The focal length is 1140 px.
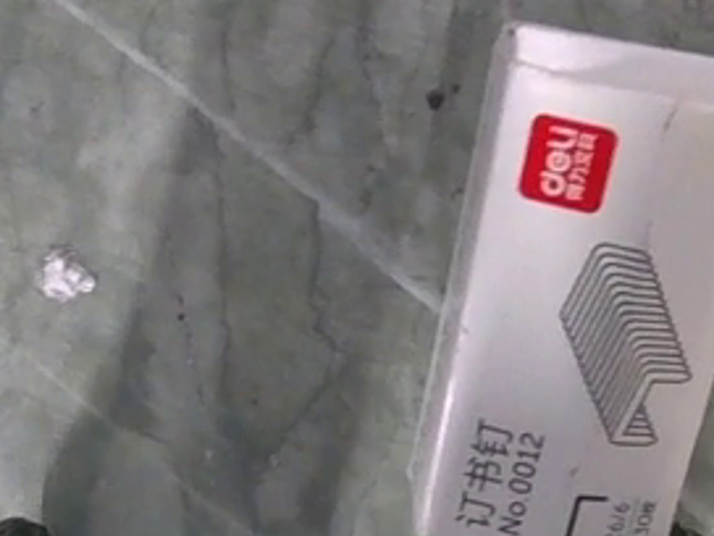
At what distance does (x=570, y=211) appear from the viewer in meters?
0.11

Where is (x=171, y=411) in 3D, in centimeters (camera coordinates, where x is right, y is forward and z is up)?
(-2.4, 14.5, -1.8)

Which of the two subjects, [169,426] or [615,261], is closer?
[615,261]

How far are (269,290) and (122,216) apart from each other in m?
0.02

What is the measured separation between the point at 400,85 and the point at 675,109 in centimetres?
3.4

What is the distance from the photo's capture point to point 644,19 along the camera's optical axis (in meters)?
0.13

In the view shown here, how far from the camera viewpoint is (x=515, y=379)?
0.12m

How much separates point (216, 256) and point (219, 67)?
2.2cm

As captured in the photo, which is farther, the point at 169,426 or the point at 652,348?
the point at 169,426

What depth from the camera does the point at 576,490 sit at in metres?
0.13

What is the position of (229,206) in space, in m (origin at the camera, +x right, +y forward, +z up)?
(-0.015, 0.136, 0.007)

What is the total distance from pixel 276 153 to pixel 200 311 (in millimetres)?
22

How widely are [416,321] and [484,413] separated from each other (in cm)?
1.9

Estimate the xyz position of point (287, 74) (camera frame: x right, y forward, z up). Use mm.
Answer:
(-8, 130, 21)

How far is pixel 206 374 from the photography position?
5.63 inches

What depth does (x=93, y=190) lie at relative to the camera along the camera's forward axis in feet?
0.45

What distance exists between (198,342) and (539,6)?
5.6 cm

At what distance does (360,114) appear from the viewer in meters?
0.13

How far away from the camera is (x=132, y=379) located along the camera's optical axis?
0.14m

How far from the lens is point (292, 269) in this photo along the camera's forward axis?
138 mm
